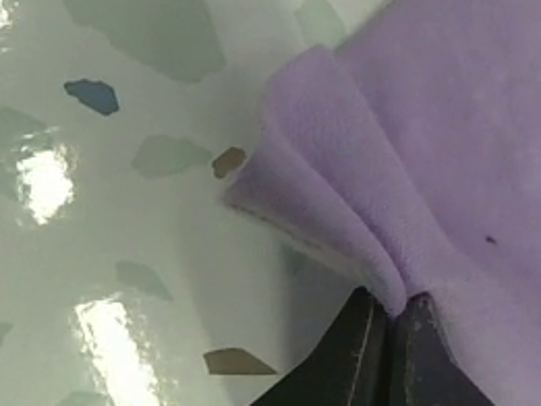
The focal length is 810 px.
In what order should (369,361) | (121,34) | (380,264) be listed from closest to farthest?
(369,361)
(380,264)
(121,34)

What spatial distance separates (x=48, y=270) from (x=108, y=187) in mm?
24

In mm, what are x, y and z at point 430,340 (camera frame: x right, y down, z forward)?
(23, 20, 114)

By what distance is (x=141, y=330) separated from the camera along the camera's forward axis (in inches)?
8.11

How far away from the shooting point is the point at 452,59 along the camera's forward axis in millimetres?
188

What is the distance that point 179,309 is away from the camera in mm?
205

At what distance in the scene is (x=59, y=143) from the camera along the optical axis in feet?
0.63

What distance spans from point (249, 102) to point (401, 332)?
0.09 m

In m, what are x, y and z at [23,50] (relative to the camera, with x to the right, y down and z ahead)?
(-0.051, -0.033, 0.185)

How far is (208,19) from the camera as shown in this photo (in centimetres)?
18.5

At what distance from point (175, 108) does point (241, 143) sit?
0.055 feet

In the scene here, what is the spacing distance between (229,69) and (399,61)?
0.04 m

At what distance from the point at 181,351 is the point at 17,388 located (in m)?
0.04

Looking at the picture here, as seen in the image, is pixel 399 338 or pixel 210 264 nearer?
pixel 399 338

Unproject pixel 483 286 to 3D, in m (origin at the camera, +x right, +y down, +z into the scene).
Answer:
(0.053, 0.021, 0.197)

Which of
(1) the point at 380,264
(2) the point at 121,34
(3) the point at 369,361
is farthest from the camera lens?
(2) the point at 121,34

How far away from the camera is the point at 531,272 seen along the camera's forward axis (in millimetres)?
204

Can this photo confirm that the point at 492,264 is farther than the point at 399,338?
Yes

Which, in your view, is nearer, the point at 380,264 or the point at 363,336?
the point at 363,336

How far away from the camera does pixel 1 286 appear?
7.87 inches

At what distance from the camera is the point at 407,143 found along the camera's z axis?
0.19 m

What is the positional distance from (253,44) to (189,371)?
0.08 meters

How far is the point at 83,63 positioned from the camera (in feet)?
0.61
